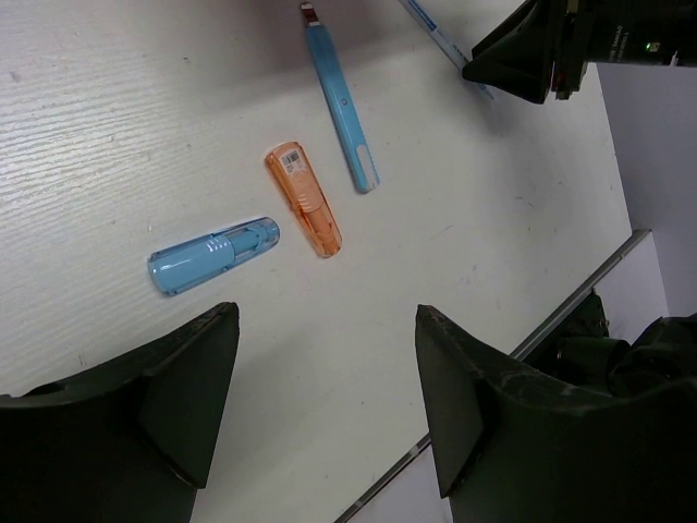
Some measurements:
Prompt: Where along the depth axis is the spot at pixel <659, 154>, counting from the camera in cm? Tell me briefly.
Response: Close to 58.1 cm.

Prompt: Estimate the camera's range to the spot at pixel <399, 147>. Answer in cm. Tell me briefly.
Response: Somewhere near 36.0 cm.

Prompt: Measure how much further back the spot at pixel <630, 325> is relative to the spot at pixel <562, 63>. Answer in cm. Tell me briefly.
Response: Close to 27.1 cm.

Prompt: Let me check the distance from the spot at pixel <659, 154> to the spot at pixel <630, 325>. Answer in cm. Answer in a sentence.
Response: It comes to 23.9 cm.

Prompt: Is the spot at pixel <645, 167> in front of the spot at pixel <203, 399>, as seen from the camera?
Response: no

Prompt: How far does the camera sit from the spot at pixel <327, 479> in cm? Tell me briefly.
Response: Depth: 32.2 cm.

